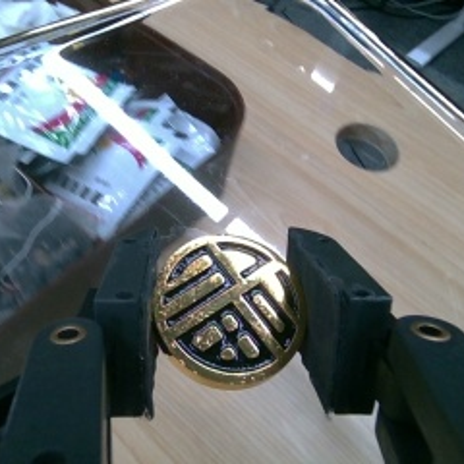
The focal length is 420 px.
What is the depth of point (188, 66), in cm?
26.5
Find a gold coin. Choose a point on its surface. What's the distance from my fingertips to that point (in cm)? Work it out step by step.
Where the fingertips would meet: pixel (220, 256), depth ~ 11.2 cm
Gold coin: pixel (229, 314), depth ~ 9.0 cm
Ahead = object depth - fingertip depth = 9.0 - 11.2 = -2.2 cm
Right of the fingertips ~ 0.0 cm
Down from the fingertips ~ 1.1 cm
Total distance = sqrt(ahead**2 + right**2 + down**2) = sqrt((-2.2)**2 + 0.0**2 + 1.1**2) = 2.5 cm
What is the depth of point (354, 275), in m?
0.079
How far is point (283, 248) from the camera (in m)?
0.267
